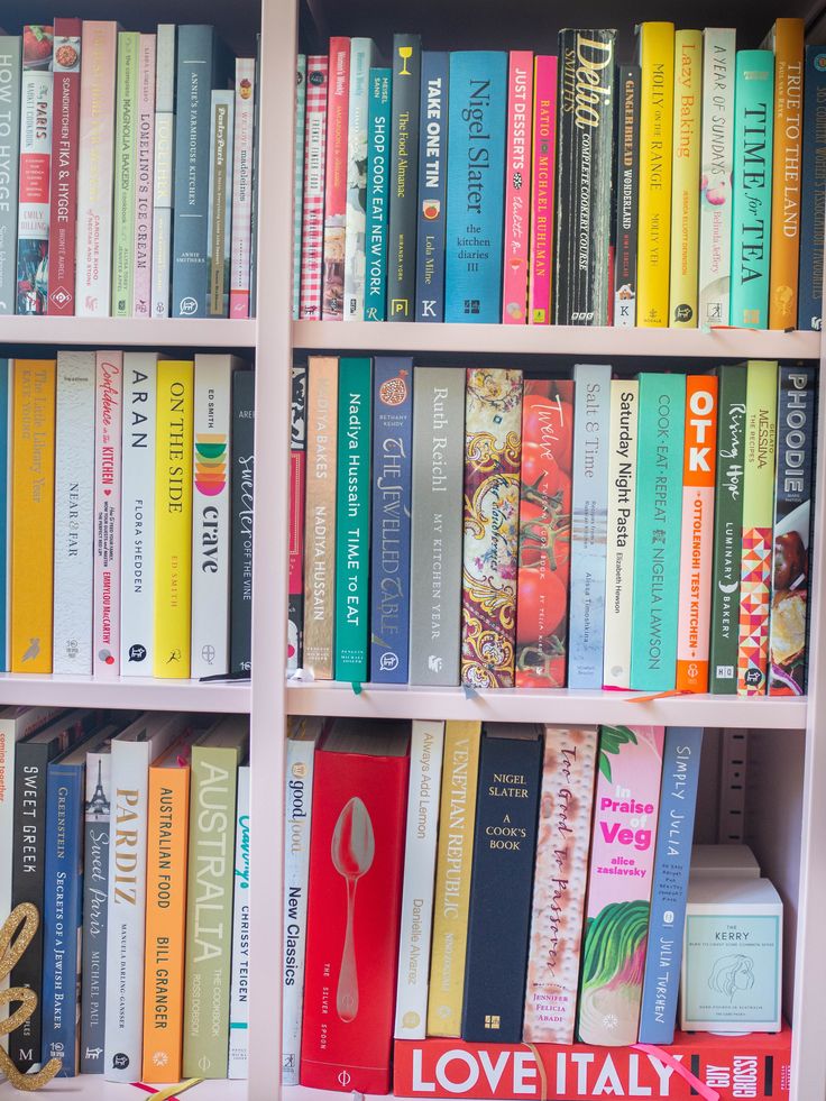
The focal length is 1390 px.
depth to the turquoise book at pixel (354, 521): 109 cm
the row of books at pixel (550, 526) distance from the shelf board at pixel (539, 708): 14 cm
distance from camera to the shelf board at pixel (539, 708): 106 cm
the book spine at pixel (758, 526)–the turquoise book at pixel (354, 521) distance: 32 cm
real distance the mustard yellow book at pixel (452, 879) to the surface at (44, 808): 33 cm
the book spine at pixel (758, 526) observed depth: 108 cm
